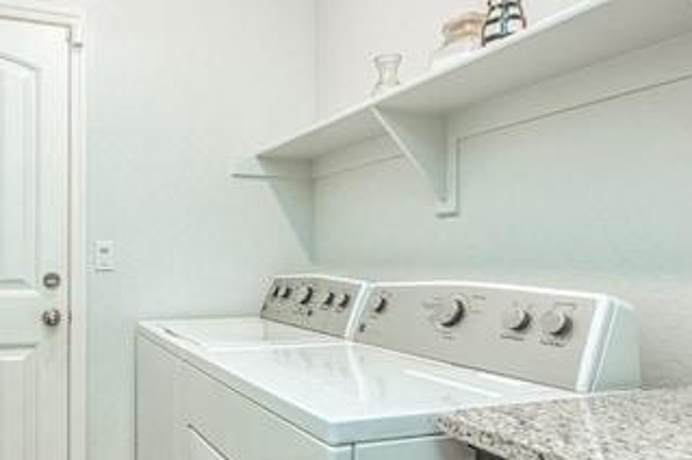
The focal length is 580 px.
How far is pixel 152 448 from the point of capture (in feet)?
5.75

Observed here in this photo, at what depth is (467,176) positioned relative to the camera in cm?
176

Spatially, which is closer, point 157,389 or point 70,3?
point 157,389

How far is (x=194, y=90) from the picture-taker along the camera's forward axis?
230 cm

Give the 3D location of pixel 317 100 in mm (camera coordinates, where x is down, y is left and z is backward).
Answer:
(-564, 148, -2583)

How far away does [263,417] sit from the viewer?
97 cm

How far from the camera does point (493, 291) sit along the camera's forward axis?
1307 mm

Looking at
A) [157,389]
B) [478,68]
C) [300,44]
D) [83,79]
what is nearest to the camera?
[478,68]

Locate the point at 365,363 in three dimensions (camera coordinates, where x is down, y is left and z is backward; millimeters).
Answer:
(295, -31, -1291)

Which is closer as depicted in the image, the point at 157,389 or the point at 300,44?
the point at 157,389

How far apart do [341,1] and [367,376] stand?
1.77 metres

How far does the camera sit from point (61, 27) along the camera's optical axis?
2.04 m

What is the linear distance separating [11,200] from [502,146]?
1.62 m

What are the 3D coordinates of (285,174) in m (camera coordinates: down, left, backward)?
(-0.23, 0.28, -2.48)

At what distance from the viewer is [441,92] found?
1588mm

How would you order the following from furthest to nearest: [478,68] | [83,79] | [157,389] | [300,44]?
[300,44] > [83,79] > [157,389] > [478,68]

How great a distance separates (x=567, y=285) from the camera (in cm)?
146

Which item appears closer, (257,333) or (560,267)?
(560,267)

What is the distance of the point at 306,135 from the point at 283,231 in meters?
0.56

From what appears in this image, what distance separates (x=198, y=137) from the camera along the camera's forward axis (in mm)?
2301

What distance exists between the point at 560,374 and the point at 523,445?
0.39 meters

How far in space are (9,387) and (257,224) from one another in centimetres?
115

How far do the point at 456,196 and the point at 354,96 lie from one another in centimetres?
73
